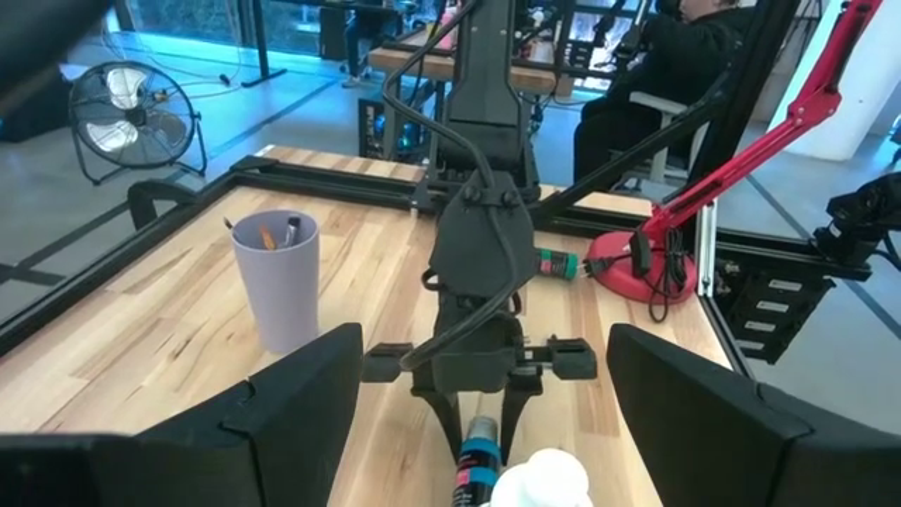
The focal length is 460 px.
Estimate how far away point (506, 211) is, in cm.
27.9
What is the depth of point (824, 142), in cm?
373.9
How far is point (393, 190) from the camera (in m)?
0.78
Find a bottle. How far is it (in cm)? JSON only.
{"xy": [480, 451], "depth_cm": 33.7}
